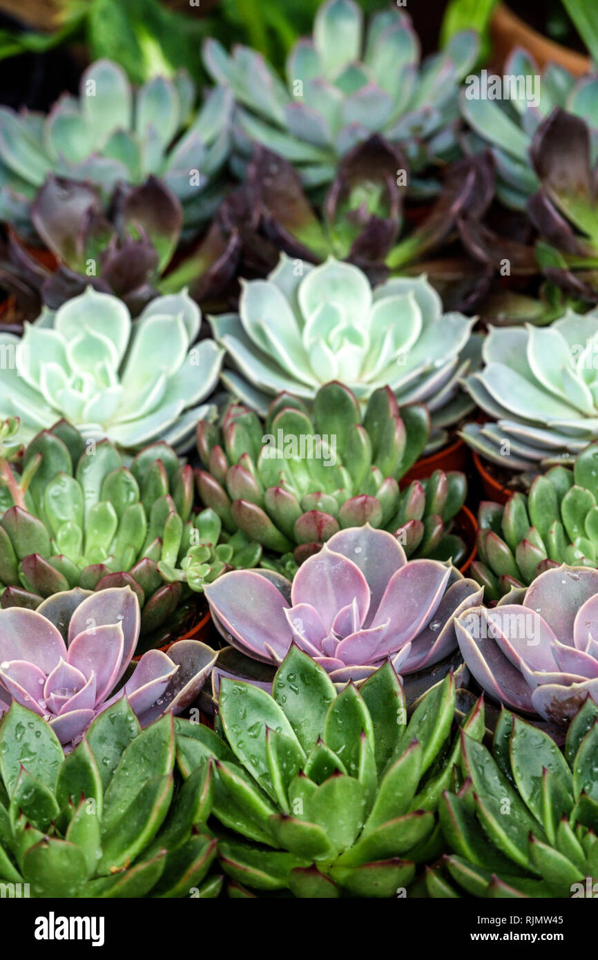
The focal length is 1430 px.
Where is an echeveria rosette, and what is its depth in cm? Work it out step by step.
Location: (327, 780)
Endpoints: (184, 774), (480, 736)
Span in pixels = √((480 − 184)² + (774 − 736)²) = 298 px
True span ≈ 9.0 cm
Distance = focal length × true span / span in pixels = 1430 × 9.0 / 298 = 43.2 cm
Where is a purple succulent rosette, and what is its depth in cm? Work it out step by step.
Location: (346, 607)
Endpoints: (212, 612), (479, 601)
Span in pixels = √((479 − 212)² + (612 − 601)²) = 267 px
True span ≈ 9.0 cm
Distance = focal length × true span / span in pixels = 1430 × 9.0 / 267 = 48.2 cm
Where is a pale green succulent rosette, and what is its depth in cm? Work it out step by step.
Location: (347, 341)
Endpoints: (209, 320), (478, 360)
Span in pixels = √((478 − 209)² + (360 − 320)²) = 272 px
True span ≈ 11.3 cm
Distance = focal length × true span / span in pixels = 1430 × 11.3 / 272 = 59.4 cm
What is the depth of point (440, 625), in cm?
48.3
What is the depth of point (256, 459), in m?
0.542
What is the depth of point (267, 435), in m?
0.545
